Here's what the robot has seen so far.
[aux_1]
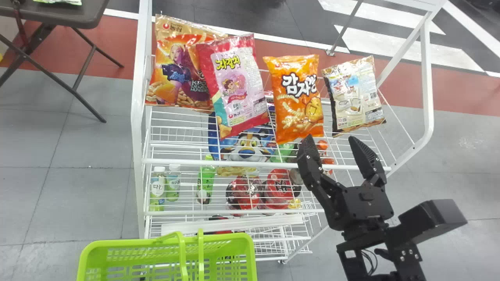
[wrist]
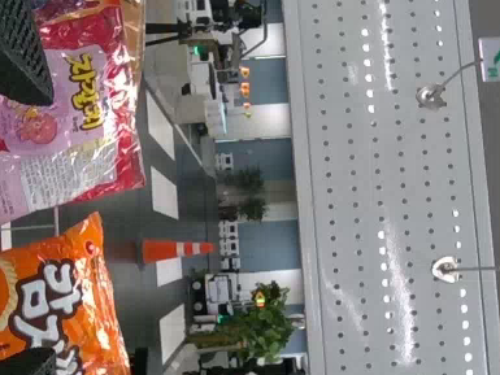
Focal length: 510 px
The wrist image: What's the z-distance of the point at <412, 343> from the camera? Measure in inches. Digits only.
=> 19.1
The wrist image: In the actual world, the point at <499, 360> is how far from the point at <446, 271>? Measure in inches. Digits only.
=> 3.9
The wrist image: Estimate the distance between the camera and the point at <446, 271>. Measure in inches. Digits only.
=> 19.5
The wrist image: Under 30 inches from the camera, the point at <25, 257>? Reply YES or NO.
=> YES
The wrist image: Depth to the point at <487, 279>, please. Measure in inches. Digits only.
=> 19.4
